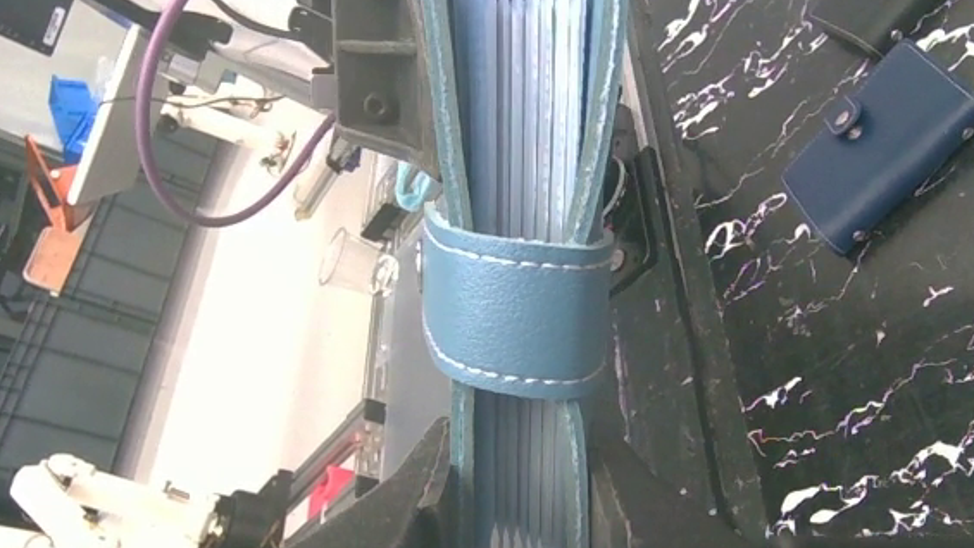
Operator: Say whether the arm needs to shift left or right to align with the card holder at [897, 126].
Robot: Should be right.
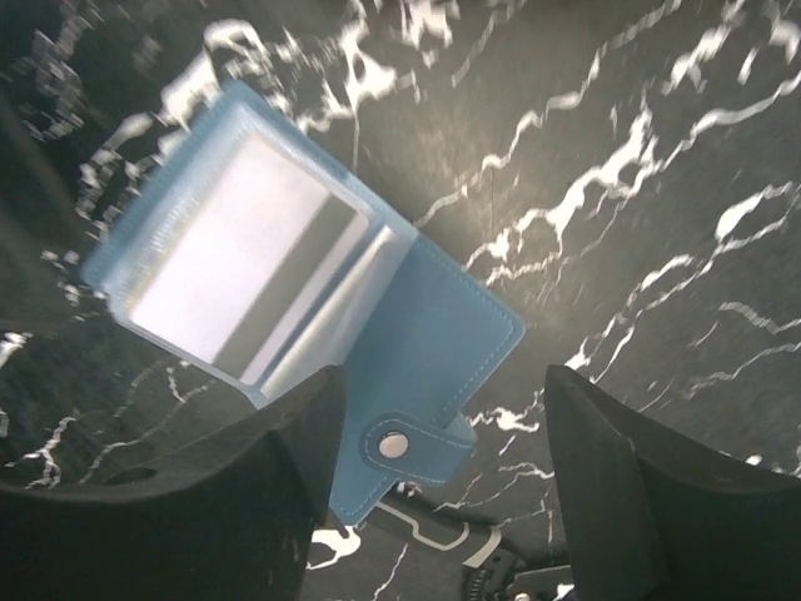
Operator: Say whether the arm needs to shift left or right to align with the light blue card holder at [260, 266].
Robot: Should be left.
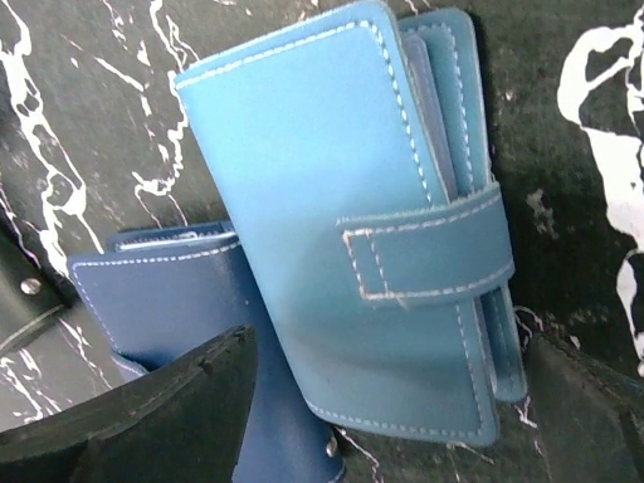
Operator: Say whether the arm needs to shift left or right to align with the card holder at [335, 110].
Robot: Should be left.
